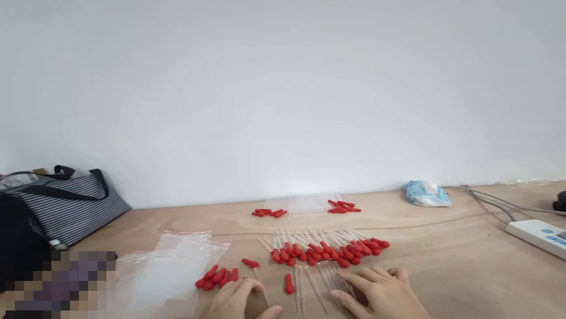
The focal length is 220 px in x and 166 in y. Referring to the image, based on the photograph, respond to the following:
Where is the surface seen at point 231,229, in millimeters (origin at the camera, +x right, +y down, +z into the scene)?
(-121, 221, 496)

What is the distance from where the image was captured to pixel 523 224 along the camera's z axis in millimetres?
418

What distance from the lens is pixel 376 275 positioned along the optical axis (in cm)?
26.7

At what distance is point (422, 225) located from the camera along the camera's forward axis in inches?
18.43

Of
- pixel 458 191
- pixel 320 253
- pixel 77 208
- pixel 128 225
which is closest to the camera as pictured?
pixel 320 253

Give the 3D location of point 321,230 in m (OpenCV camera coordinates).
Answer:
(0.086, 0.211, 0.461)

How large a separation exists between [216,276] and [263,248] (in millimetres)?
112

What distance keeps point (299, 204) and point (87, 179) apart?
55.7cm

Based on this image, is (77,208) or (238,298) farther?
(77,208)

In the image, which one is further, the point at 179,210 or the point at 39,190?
the point at 179,210

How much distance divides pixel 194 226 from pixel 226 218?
0.082 m

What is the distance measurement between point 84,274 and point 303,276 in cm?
42.3

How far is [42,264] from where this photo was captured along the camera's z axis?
0.433 m

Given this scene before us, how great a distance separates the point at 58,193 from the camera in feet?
1.605

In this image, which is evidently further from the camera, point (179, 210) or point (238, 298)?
point (179, 210)

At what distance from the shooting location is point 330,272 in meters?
0.325

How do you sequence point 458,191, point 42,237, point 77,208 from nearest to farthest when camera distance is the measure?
point 42,237, point 77,208, point 458,191

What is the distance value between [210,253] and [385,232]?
367 mm

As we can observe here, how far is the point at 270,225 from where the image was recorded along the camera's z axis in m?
0.505

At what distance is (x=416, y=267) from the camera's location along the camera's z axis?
33.0cm

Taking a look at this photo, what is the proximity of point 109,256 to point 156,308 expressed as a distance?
23.3 cm

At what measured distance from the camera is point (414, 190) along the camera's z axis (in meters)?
0.589

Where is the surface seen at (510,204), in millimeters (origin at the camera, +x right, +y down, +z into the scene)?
(598, 157, 546)
